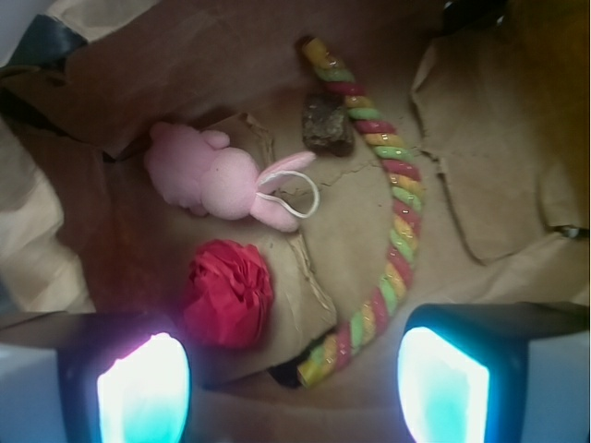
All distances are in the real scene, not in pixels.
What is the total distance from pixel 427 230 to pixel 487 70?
121mm

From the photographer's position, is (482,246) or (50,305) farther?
(482,246)

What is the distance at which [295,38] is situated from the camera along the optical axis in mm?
184

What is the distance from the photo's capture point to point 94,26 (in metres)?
0.091

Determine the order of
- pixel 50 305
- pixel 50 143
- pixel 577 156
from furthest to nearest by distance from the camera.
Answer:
pixel 577 156, pixel 50 143, pixel 50 305

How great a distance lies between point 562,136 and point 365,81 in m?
0.133

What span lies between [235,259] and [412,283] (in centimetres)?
11.6

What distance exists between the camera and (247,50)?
0.177 m

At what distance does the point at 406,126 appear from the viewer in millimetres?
209

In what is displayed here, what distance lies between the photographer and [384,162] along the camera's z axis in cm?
19.6

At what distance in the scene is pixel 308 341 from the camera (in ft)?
0.573

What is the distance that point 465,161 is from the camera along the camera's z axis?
0.208m

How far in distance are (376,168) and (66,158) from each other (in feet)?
0.594

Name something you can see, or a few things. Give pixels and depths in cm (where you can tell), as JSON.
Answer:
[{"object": "pink plush bunny", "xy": [214, 176], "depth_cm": 16.1}, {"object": "red wrinkly ball", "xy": [225, 293], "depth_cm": 15.2}, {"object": "striped rope", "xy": [397, 226]}, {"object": "rock", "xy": [326, 127], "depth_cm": 17.9}]

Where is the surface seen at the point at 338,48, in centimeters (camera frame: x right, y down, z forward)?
(3.9, -11.7, 19.8)

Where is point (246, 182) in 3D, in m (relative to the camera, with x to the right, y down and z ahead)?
(-0.018, -0.023, 0.162)

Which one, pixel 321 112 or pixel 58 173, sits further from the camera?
pixel 321 112

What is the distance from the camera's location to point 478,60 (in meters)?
0.201
